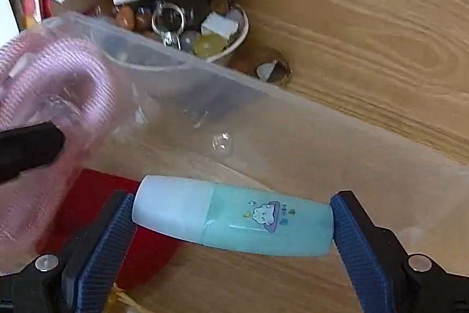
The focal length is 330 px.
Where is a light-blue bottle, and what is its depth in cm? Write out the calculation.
Location: (236, 216)
Opposite edges: (229, 250), (239, 186)
Span in pixels = √((239 - 229)² + (250 - 186)²) = 65 px
Real span ≈ 2.2 cm
Distance from the camera = focal length × real span / span in pixels = 330 × 2.2 / 65 = 11.2 cm
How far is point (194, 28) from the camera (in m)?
0.204
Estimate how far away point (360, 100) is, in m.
0.261
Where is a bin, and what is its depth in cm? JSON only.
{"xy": [397, 165], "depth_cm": 14.0}
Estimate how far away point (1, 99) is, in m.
0.116
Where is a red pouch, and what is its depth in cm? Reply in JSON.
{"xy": [83, 202], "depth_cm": 16.2}
